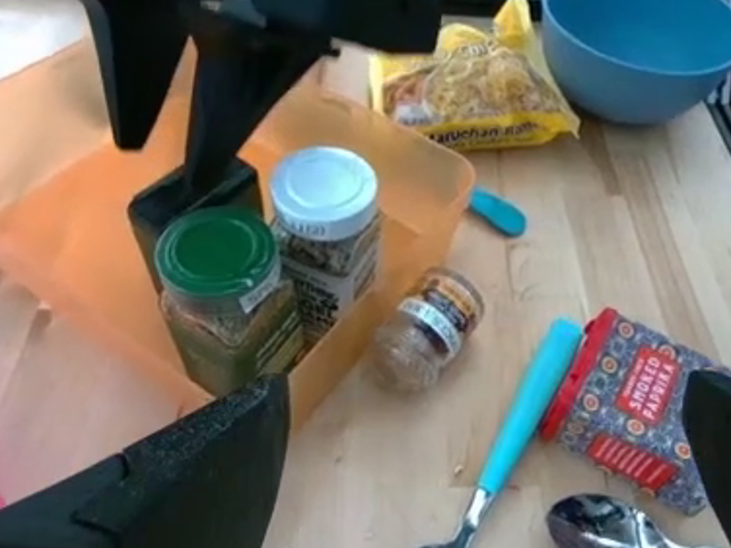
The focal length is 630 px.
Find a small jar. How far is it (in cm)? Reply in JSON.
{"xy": [426, 311], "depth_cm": 31.3}
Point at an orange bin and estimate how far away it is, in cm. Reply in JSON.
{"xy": [35, 205], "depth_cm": 38.1}
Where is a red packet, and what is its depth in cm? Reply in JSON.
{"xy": [640, 389], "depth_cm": 29.4}
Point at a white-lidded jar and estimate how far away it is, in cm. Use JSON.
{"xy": [323, 205], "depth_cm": 25.6}
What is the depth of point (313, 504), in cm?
28.9
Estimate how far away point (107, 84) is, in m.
0.261
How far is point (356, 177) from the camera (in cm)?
26.8
